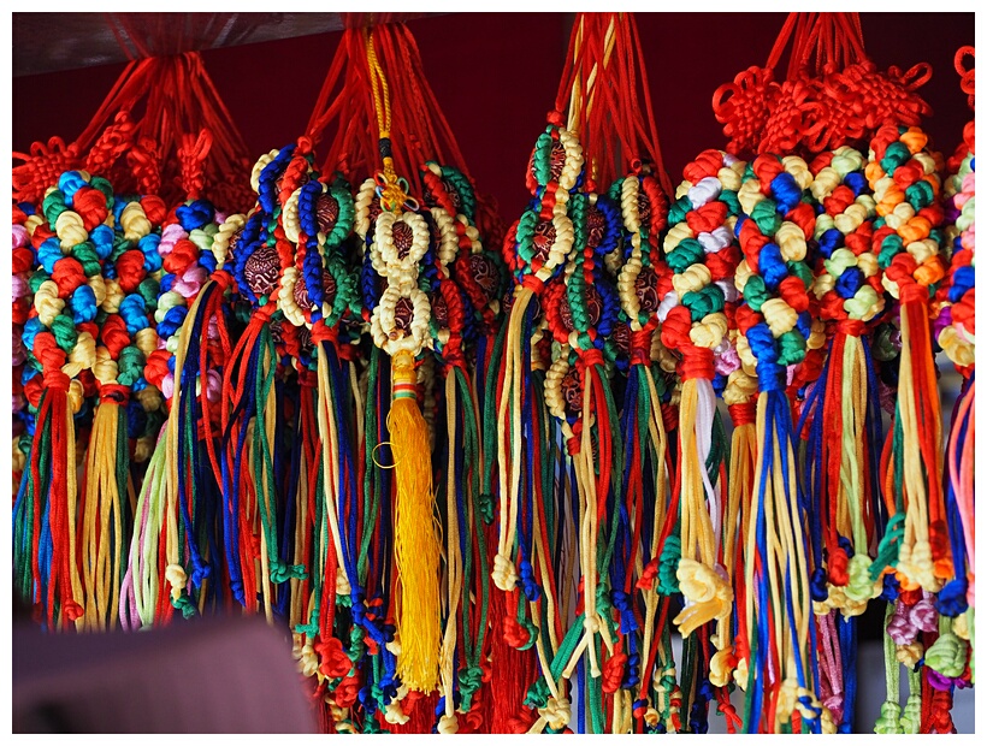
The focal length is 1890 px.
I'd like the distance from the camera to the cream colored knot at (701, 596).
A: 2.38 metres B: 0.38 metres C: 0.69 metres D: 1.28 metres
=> D: 1.28 metres
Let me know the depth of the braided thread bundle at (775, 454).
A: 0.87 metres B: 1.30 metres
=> B: 1.30 metres
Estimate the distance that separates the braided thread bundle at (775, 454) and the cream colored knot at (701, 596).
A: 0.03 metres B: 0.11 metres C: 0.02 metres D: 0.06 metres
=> B: 0.11 metres
